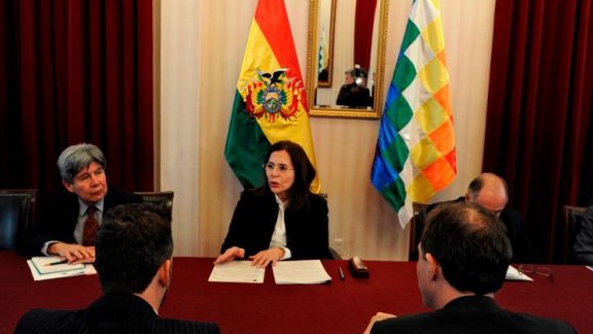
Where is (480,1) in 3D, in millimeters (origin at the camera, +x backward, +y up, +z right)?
(-3807, 1176, 1306)

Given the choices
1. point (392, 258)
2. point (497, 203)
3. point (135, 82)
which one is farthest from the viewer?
point (392, 258)

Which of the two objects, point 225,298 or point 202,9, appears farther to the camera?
point 202,9

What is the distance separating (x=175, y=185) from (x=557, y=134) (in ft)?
8.95

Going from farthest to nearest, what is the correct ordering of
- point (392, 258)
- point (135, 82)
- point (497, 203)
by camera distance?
point (392, 258), point (135, 82), point (497, 203)

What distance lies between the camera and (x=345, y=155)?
3.85 meters

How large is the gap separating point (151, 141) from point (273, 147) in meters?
1.09

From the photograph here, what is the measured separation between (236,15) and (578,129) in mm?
2551

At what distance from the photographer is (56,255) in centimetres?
219

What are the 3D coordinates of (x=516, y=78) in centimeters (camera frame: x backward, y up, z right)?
(-376, 62, 154)

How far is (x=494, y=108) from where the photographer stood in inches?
150

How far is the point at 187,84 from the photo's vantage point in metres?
3.38

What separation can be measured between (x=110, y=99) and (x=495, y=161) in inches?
107

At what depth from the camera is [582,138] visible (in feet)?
12.8

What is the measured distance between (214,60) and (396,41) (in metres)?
1.30

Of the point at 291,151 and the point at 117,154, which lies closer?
the point at 291,151

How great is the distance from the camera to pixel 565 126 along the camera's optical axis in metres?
3.86

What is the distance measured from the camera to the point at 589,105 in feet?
12.7

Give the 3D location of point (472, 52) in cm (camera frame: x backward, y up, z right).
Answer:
(-386, 83, 127)

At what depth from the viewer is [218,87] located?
3.67 metres

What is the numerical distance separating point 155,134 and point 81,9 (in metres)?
0.91

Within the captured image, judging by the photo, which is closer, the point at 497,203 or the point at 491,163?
the point at 497,203

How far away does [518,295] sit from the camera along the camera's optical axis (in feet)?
6.48
